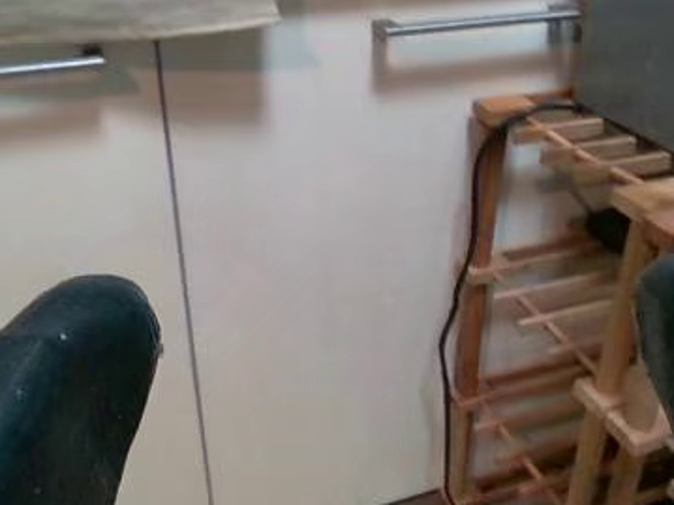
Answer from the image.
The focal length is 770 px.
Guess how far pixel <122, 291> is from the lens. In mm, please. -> about 94 mm
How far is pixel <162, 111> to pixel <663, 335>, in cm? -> about 57.2 cm
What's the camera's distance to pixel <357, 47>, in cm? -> about 65.1 cm
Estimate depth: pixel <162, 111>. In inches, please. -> about 24.5 in
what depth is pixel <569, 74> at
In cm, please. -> about 73.3 cm
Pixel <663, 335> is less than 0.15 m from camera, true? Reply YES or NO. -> YES
